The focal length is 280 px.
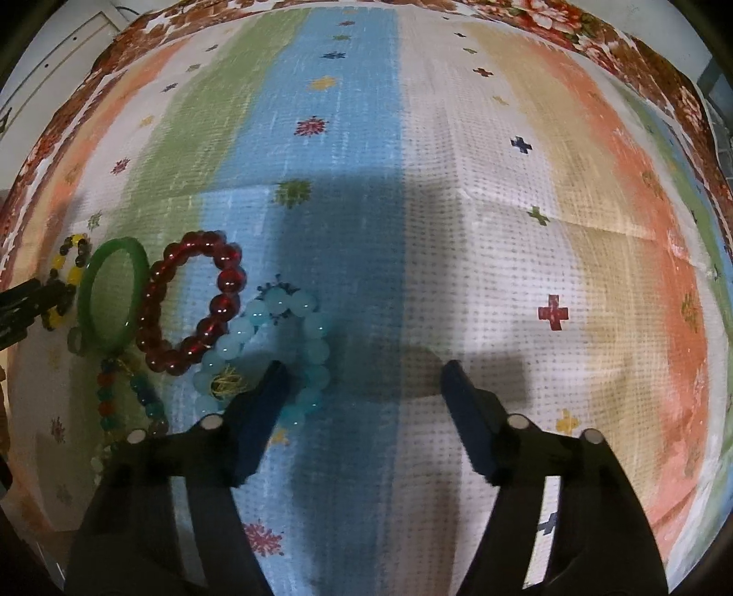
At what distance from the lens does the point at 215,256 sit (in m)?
0.129

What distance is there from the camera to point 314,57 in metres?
0.191

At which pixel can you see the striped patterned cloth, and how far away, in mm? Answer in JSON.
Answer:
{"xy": [481, 184], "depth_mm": 143}

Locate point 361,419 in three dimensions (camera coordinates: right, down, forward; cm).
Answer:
(-0.2, 5.1, 11.0)

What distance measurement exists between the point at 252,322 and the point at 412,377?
0.076 metres

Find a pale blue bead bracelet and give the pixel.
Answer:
(275,353)

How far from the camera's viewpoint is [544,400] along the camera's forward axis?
10.8 cm

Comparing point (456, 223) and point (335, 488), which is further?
point (456, 223)

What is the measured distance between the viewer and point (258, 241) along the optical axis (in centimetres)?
13.4

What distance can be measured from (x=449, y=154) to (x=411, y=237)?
2.57 inches

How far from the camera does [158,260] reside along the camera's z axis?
13.2 centimetres

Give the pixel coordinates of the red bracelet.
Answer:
(192, 311)

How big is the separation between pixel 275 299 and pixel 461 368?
8.5 centimetres

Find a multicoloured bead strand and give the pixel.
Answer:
(128, 398)

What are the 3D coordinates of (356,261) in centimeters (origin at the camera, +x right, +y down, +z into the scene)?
(-0.5, -1.6, 12.9)

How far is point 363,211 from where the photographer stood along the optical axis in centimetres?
13.7

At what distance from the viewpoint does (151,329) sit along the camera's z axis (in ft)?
0.389

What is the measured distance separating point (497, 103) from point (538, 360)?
0.195m

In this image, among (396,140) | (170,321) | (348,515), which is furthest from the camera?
(396,140)

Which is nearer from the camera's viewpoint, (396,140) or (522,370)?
(522,370)

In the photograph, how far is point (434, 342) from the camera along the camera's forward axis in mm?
119
